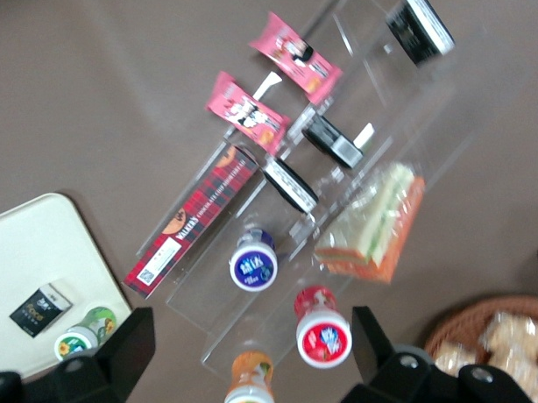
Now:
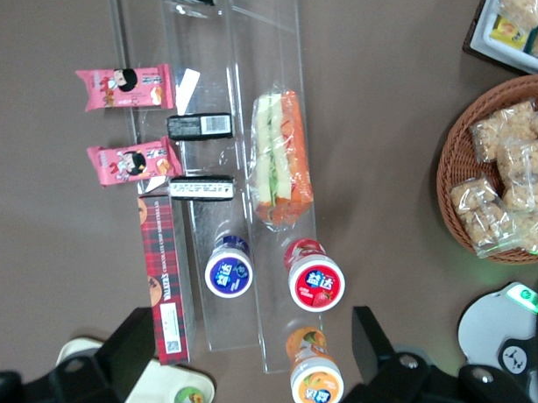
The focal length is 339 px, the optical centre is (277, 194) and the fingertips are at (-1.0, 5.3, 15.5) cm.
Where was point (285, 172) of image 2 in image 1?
[385, 242]
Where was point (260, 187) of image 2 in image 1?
[363, 239]
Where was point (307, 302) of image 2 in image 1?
[306, 347]
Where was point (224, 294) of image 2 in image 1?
[236, 280]
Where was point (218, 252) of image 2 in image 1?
[261, 244]
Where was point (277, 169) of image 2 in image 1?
[382, 234]
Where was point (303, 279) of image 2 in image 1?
[320, 328]
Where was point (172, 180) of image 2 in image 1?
[276, 159]
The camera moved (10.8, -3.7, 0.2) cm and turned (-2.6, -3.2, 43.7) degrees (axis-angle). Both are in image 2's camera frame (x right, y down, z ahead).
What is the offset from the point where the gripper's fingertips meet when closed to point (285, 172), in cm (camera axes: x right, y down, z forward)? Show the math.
Same point in image 1: (385, 242)
Lens distortion: small
With the camera's turn undone = (385, 242) rotated by (2.6, 3.2, -43.7) degrees = (402, 132)
Disparity in x = 402 - 285 = 117 px
Pixels from centre = 402 - 277 = 125 px
Depth = (focal length · move right - pixels from centre · move ahead) / disparity = (339 · 10.8 - 125 · 0.2) / 117 = (3661.2 - 25) / 117 = 3636.2 / 117 = 31.1 cm
Right of the camera = (x - centre x) · depth / focal length = (285 - 277) · 31.1 / 339 = 0.7 cm
Down from the camera = (y - centre y) · depth / focal length = (172 - 194) · 31.1 / 339 = -2.0 cm
Offset = (right, down, depth) - fingertips = (0.7, -2.0, 31.1) - (-1.0, 5.3, 15.5) = (1.7, -7.3, 15.6) cm
Would the fingertips close on that exact spot? no
